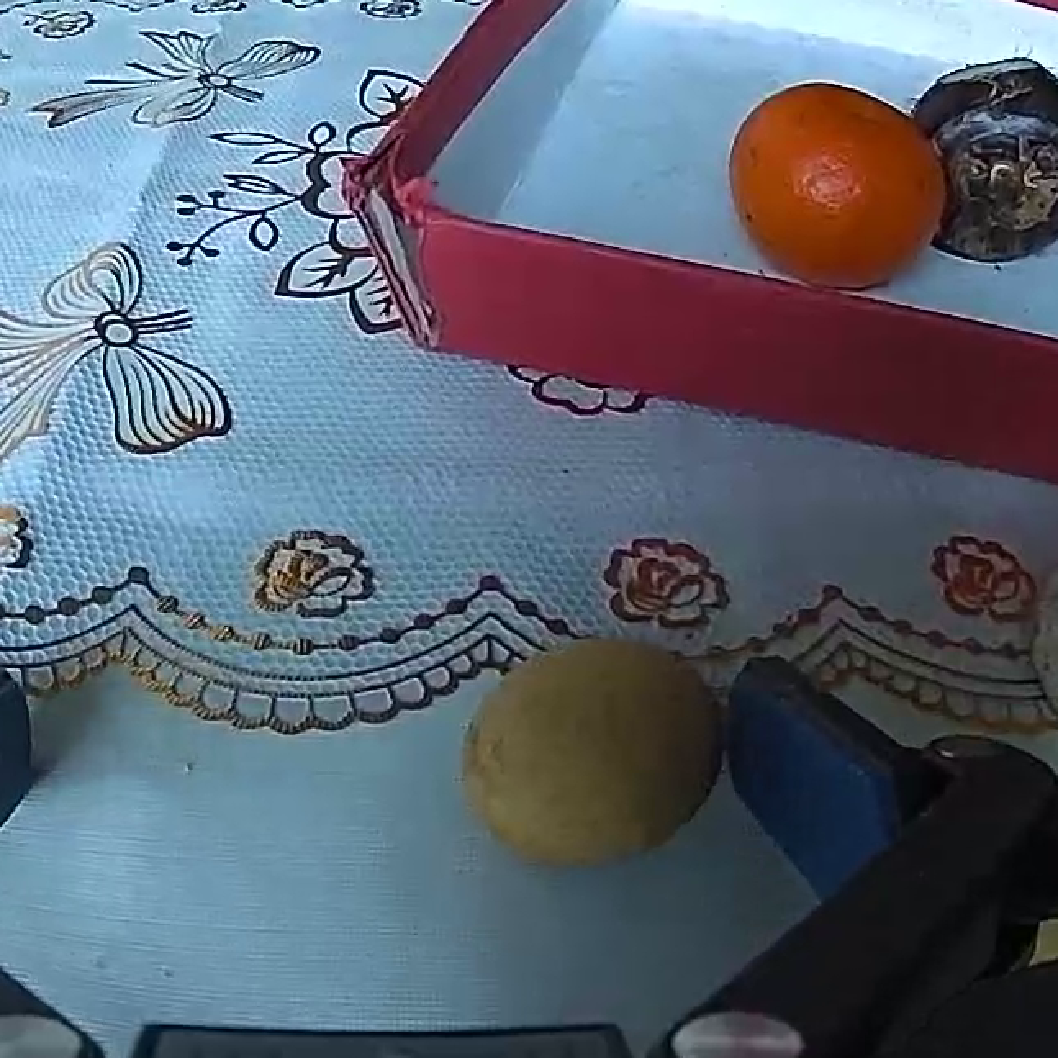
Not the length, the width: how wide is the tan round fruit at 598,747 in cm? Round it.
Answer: 3 centimetres
